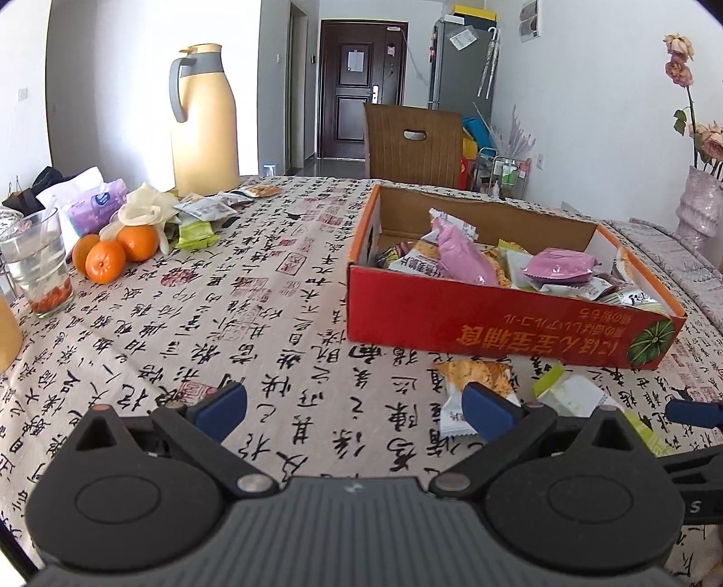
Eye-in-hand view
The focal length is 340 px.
I need to know: is the surface at x=311, y=71 over 2 m from the camera? Write 1 for yes and 0 for no.
=> 1
Let me know the depth of the surface at x=304, y=229.
=> Around 0.45 m.
How much distance separates the camera from the surface at x=500, y=71?
=> Around 2.16 m.
What depth does the camera see the surface at x=616, y=127 at?
=> Around 0.91 m.
Which is further into the scene, the surface at x=419, y=72 or the surface at x=361, y=357?
=> The surface at x=419, y=72.
